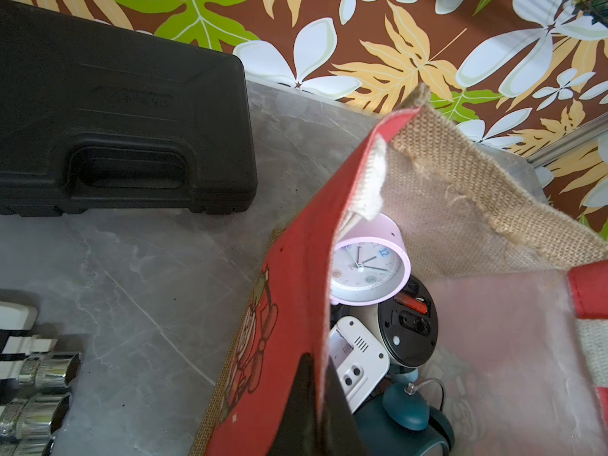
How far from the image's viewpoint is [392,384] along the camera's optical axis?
0.220 meters

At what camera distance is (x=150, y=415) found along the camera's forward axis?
9.31 inches

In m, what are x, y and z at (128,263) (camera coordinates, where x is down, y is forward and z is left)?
(0.034, 0.269, 0.179)

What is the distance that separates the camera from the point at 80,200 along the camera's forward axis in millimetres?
238

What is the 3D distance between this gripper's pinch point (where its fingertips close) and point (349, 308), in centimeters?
15.4

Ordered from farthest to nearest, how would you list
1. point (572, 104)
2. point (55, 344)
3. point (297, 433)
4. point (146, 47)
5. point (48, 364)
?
point (572, 104)
point (146, 47)
point (55, 344)
point (48, 364)
point (297, 433)

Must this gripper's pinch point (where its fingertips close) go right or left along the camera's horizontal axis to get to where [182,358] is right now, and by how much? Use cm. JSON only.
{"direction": "left", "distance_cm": 12.4}

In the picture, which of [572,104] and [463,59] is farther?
[572,104]

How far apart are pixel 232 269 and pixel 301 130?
0.238 metres

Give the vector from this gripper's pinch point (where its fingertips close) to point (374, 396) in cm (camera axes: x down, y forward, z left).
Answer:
(8.9, 12.8, -5.8)

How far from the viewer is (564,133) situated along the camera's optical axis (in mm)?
633

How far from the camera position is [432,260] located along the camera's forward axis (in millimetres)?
249

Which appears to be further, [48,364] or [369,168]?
[48,364]

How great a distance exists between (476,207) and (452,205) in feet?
0.045

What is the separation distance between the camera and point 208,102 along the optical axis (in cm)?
29.0

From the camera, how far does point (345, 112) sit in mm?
470

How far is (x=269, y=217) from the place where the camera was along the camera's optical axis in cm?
34.4

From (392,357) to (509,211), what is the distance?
0.139 meters

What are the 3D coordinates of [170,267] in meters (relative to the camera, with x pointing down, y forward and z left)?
(0.040, 0.282, 0.143)

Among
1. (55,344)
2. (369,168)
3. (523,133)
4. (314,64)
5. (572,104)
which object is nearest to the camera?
(369,168)

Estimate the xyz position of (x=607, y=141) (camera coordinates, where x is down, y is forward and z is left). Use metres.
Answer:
(-0.200, 0.592, -0.746)

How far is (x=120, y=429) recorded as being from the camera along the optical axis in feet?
0.744

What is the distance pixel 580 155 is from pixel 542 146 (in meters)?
0.083

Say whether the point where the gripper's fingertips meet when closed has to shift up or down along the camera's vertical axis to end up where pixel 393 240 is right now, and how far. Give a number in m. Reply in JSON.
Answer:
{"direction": "up", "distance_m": 0.040}

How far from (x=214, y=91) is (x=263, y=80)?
0.558ft
